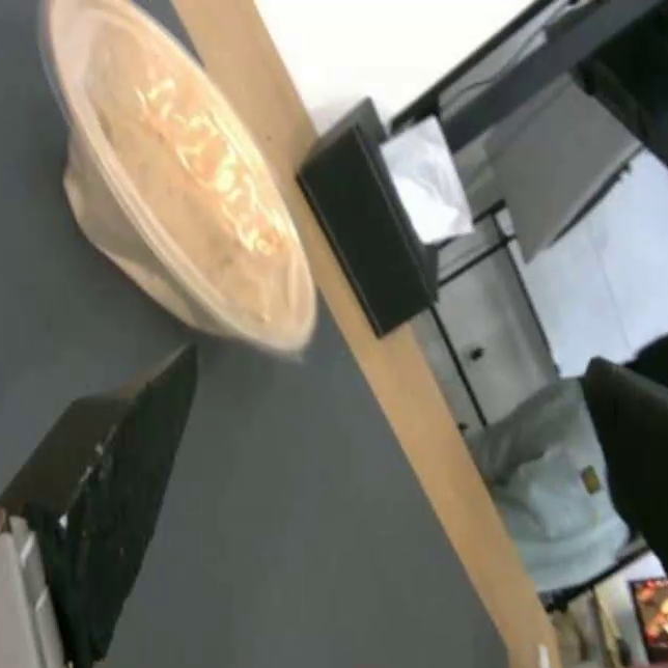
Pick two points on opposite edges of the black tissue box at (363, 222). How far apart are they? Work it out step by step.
Real size ≈ 9.4 cm
Edge pixels: (327, 240), (402, 205)
Size in pixels = √((402 - 327)² + (240 - 205)²) = 83 px
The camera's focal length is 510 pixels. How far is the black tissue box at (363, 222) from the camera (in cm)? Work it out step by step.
Depth = focal length × real size / size in pixels = 510 × 9.4 / 83 = 57.8 cm
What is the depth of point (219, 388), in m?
0.37
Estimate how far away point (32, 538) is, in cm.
7.4
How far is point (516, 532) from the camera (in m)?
1.32
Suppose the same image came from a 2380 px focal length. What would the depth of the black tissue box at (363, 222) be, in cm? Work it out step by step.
Depth = focal length × real size / size in pixels = 2380 × 9.4 / 83 = 269.5 cm
